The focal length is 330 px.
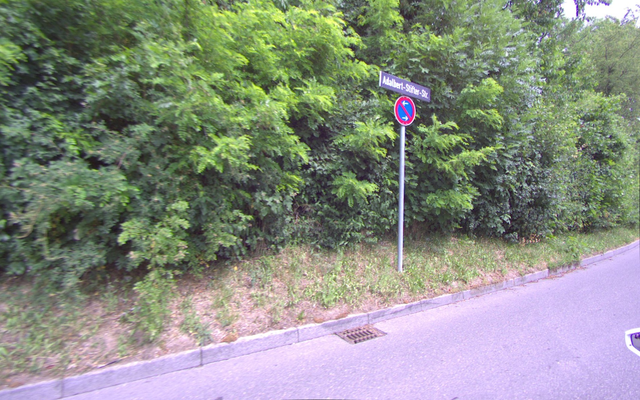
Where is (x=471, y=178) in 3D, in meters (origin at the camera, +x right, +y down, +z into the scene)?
(2.93, -0.45, 6.46)

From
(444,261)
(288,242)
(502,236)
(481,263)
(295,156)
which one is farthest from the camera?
(502,236)

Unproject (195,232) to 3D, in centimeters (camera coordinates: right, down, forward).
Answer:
(-159, 36, 413)

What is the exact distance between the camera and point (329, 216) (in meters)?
5.12

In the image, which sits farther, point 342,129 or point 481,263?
point 481,263

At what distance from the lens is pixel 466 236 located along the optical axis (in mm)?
7172

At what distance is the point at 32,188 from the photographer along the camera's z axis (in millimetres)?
2848

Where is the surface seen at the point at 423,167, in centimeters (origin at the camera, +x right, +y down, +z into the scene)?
(179, -60, 579)

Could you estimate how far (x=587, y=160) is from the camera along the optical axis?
31.6 ft

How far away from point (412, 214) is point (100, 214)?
465 centimetres

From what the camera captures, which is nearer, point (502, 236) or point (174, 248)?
point (174, 248)

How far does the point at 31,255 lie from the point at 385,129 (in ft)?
13.6

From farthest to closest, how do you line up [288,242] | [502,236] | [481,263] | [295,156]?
[502,236], [481,263], [288,242], [295,156]

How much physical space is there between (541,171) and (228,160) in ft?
23.2

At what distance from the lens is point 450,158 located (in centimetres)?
532

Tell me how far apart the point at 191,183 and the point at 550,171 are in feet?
25.1

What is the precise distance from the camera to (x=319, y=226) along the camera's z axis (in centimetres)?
510

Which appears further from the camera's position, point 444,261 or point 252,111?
point 444,261

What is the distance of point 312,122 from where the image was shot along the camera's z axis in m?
4.61

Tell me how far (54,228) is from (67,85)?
4.35 feet

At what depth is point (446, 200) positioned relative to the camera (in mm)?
5694

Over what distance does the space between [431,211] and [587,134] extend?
7.90 meters

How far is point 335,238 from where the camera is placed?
17.2ft
